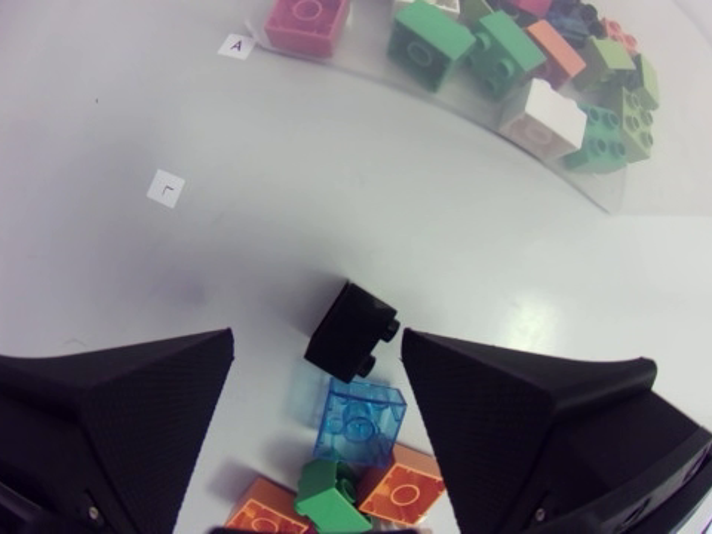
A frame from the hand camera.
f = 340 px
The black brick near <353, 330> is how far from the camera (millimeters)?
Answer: Around 113 millimeters.
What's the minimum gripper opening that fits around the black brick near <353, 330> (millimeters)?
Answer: Around 20 millimeters.
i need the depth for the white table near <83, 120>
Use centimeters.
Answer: Around 16 centimeters.
